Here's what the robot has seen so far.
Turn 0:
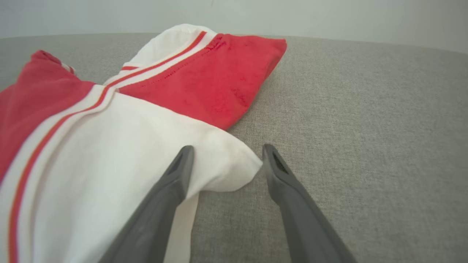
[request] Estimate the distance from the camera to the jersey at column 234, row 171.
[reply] ~10.8cm
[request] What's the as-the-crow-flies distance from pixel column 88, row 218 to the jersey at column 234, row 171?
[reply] ~8.6cm
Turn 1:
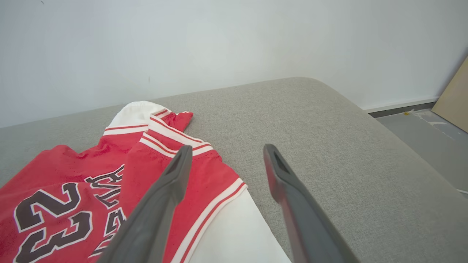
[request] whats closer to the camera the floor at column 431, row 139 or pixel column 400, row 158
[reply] pixel column 400, row 158
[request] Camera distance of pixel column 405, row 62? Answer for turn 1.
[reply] ~64.8cm
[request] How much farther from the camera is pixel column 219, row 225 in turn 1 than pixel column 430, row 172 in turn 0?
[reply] 8.9cm
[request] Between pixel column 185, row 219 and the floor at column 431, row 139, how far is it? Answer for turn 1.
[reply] ~102.1cm
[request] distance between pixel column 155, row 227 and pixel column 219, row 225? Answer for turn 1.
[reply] ~15.1cm
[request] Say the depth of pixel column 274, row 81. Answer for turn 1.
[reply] ~48.5cm
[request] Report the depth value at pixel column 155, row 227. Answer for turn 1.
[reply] ~6.3cm
